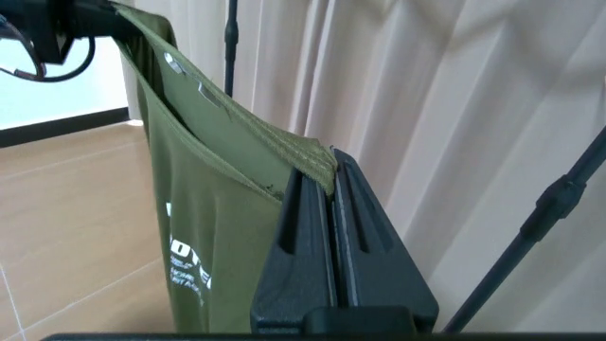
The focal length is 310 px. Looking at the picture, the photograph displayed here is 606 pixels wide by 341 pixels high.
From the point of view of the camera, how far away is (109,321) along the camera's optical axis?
92.7 cm

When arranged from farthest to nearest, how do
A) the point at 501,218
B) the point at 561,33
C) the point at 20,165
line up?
the point at 20,165
the point at 501,218
the point at 561,33

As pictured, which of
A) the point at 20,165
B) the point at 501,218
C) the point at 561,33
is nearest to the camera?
the point at 561,33

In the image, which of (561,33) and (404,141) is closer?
(561,33)

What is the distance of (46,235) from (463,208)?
56.57 inches

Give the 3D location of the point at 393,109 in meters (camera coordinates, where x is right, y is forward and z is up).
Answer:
(0.204, 0.708, 0.143)

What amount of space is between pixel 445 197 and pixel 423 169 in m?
0.089

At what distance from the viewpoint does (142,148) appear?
1.648 metres

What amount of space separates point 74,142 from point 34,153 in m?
0.176

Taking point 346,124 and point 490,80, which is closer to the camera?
point 490,80

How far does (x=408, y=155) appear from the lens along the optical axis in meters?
0.723

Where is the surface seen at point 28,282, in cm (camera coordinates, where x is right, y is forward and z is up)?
(-91.8, 98.5, -36.9)

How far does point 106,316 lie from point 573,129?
4.152ft

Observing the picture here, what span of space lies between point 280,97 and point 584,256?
821 millimetres

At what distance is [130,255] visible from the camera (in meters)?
1.125

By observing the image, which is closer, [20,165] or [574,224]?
[574,224]

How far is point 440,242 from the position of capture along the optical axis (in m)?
0.770

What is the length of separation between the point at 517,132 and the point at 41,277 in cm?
143.6

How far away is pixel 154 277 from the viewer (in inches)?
42.14

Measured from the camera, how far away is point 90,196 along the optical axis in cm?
132.6

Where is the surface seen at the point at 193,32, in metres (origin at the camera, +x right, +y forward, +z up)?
(-0.415, 1.118, 0.514)

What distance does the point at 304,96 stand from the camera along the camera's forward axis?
806 millimetres

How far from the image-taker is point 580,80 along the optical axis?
18.68 inches
